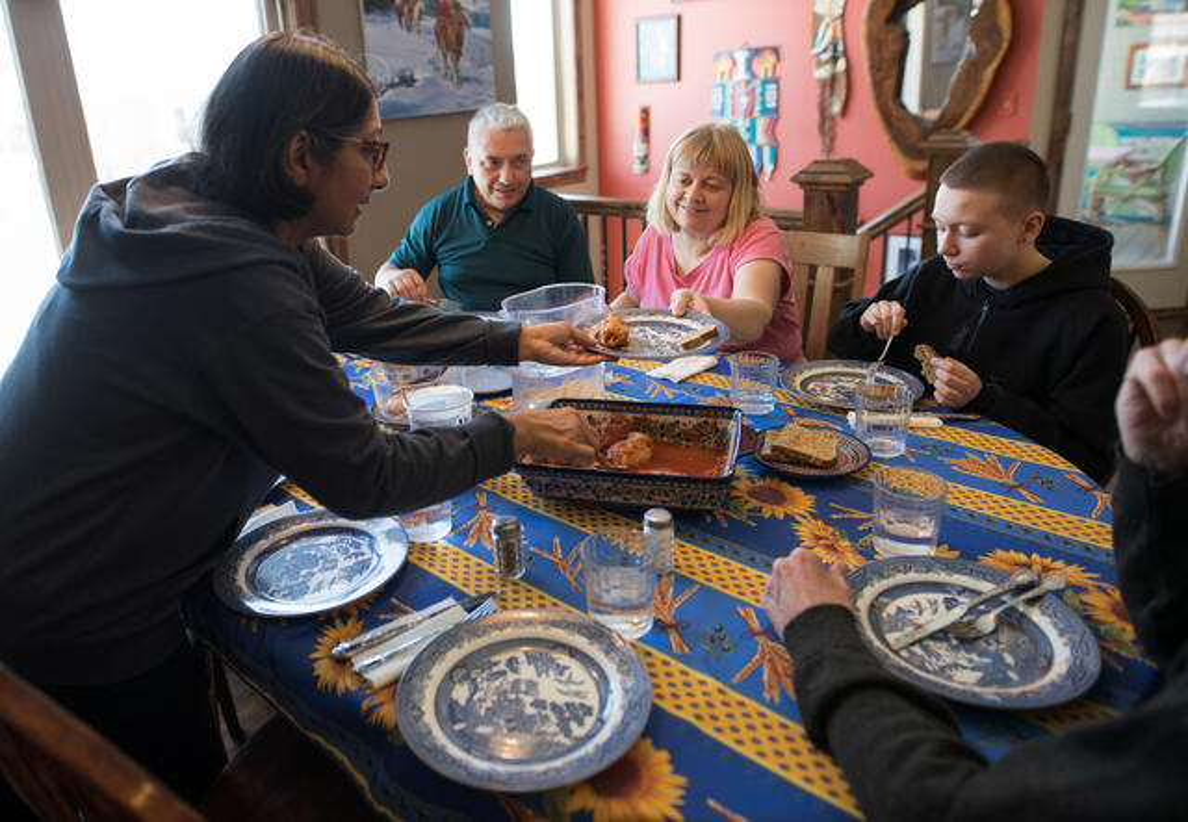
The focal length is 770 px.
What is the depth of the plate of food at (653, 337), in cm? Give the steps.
Edges: (594, 334), (729, 335)
True size: about 31.9 cm
Size in pixels = sqrt((729 - 594)^2 + (335 - 334)^2) = 135 px
Depth = focal length * true size / size in pixels = 770 * 31.9 / 135 = 181.9 cm
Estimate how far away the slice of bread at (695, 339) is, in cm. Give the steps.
Edges: (678, 346), (718, 330)
True size: about 10.0 cm
Size in pixels = sqrt((718 - 678)^2 + (346 - 330)^2) = 43 px
Depth = focal length * true size / size in pixels = 770 * 10.0 / 43 = 179.1 cm
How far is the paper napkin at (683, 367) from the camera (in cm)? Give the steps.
Edges: (658, 379), (715, 355)
True size: about 15.5 cm
Size in pixels = sqrt((715 - 658)^2 + (379 - 355)^2) = 62 px
Depth = focal length * true size / size in pixels = 770 * 15.5 / 62 = 192.5 cm
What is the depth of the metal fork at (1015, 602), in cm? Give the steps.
Edges: (955, 637), (1067, 580)
True size: about 15.4 cm
Size in pixels = sqrt((1067 - 955)^2 + (637 - 580)^2) = 126 px
Depth = focal length * true size / size in pixels = 770 * 15.4 / 126 = 94.1 cm
